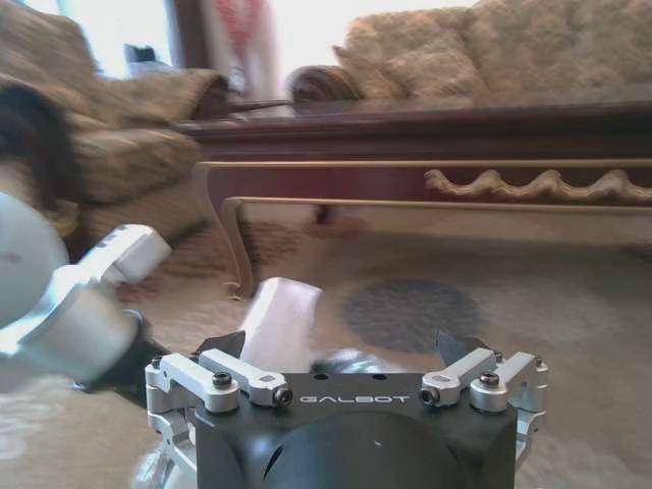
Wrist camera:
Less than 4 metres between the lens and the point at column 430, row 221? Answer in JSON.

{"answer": true}

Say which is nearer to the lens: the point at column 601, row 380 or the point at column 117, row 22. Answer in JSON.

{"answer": "point at column 601, row 380"}

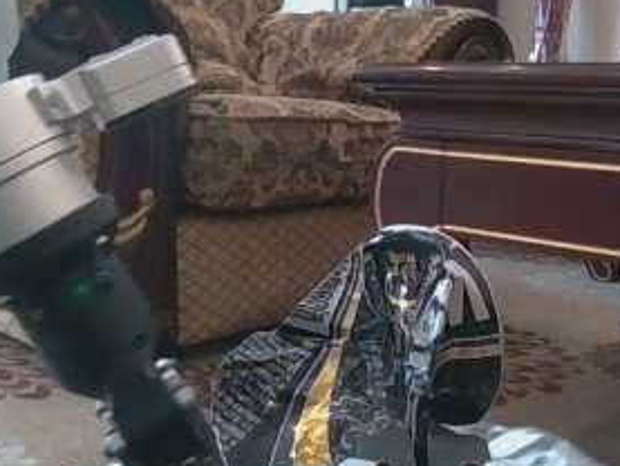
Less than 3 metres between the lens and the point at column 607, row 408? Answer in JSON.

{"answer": true}

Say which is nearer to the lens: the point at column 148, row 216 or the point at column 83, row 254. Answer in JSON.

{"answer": "point at column 83, row 254"}

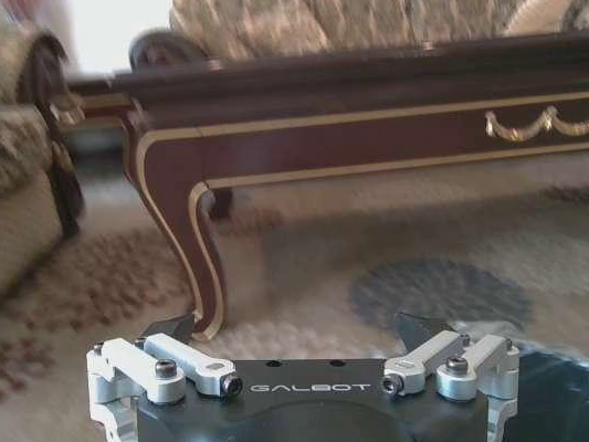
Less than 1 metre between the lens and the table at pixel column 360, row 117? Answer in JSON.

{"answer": true}

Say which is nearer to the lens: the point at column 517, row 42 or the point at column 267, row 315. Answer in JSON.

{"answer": "point at column 517, row 42"}

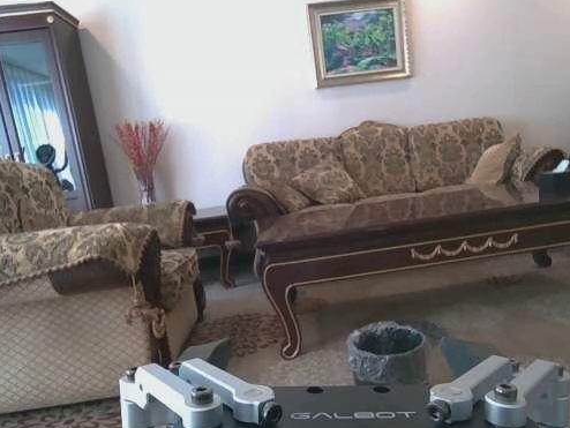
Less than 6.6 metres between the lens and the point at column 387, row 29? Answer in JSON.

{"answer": true}

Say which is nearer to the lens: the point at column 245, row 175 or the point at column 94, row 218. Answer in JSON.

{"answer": "point at column 94, row 218"}

